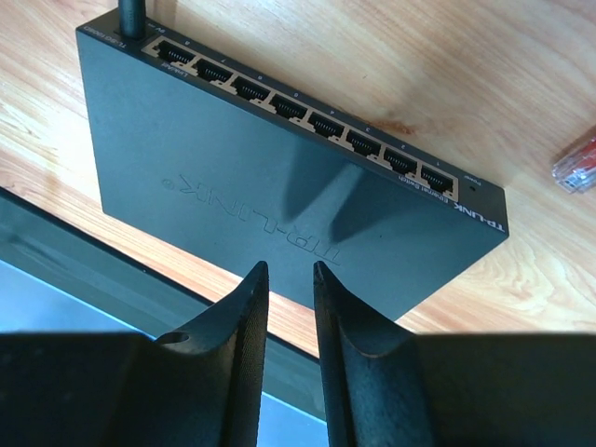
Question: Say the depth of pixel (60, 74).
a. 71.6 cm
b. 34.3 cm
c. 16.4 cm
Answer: c

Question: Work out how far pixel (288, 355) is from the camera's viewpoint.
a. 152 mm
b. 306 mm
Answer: b

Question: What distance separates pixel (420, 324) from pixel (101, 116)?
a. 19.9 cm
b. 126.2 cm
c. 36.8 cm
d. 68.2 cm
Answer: a

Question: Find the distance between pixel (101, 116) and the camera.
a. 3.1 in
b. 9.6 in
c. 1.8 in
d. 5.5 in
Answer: d

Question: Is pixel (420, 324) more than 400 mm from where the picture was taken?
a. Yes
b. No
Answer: b

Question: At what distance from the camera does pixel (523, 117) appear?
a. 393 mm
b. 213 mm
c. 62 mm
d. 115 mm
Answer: d

